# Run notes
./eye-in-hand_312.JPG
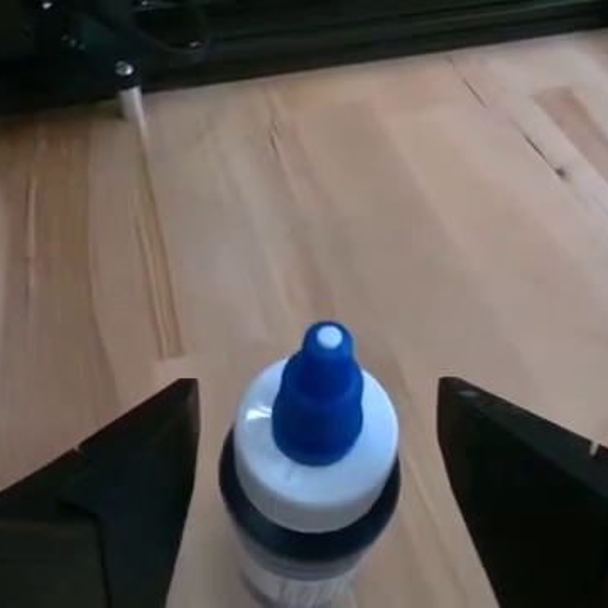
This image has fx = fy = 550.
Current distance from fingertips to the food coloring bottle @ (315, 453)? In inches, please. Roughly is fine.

Approximately 1 inch

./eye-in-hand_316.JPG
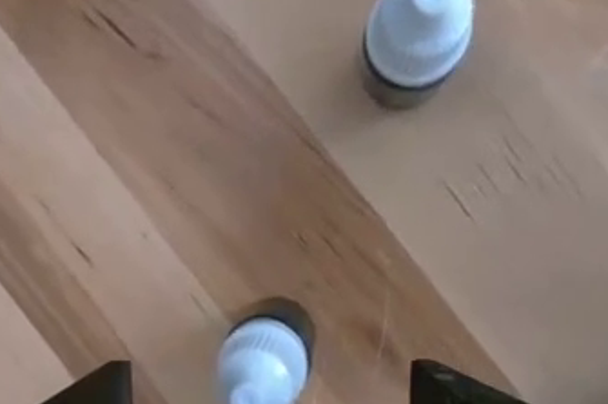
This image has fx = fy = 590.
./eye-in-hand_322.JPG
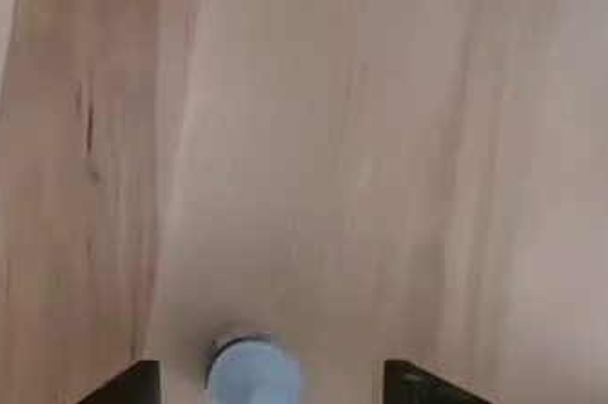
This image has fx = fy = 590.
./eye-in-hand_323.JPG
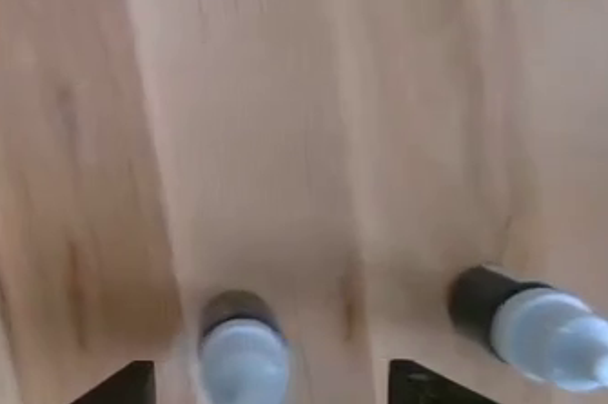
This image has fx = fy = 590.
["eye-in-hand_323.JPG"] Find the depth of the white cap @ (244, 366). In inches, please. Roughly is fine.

Approximately 4 inches

